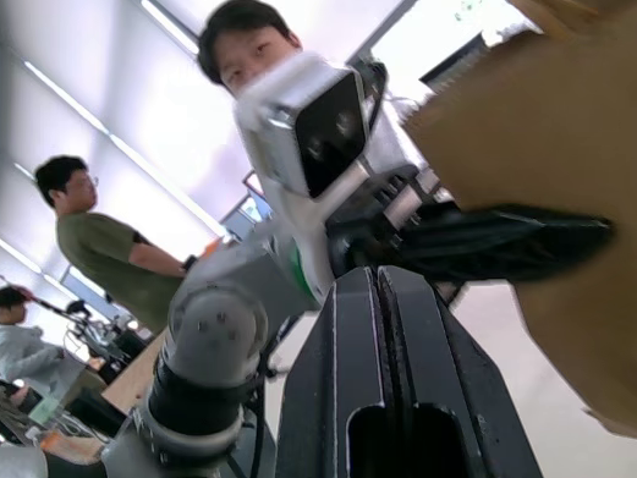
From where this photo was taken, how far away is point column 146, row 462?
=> It's roughly 284 millimetres from the lens.
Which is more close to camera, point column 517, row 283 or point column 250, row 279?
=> Going with point column 517, row 283.
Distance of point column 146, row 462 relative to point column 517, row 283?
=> Close to 242 millimetres.
